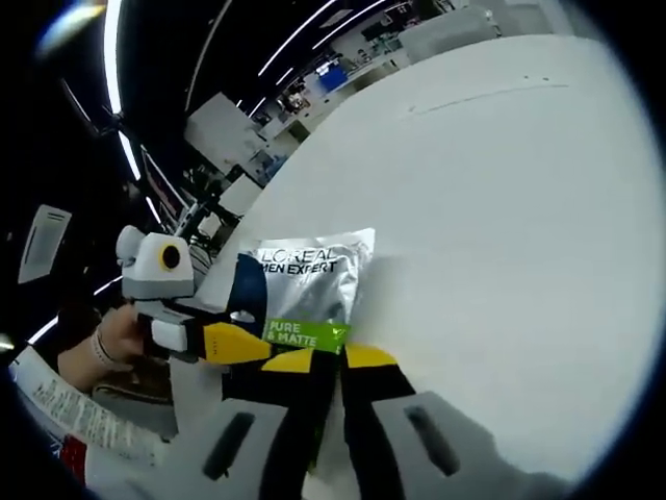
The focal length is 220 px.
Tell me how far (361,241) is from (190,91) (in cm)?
445.9

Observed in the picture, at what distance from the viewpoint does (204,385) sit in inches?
8.19

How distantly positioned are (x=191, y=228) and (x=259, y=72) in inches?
216.78

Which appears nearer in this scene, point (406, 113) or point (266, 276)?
point (266, 276)

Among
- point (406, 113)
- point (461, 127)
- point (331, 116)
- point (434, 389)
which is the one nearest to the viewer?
point (434, 389)

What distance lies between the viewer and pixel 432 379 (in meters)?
0.080

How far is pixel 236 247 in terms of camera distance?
1.437ft

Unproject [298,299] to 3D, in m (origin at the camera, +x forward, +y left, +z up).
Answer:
(0.134, 0.020, -0.031)

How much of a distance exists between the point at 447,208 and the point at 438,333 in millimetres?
84

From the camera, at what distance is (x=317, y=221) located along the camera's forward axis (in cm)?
24.7

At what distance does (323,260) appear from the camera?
136mm

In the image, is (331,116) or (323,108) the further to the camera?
(323,108)

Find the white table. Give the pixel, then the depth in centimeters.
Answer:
(500, 188), 10.8 centimeters

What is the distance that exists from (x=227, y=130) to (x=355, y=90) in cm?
285.1

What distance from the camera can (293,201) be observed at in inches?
13.73

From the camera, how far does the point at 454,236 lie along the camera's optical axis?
11.7 cm

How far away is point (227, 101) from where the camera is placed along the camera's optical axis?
11.545 ft

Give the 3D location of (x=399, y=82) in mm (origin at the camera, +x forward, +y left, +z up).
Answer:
(442, -184, 447)
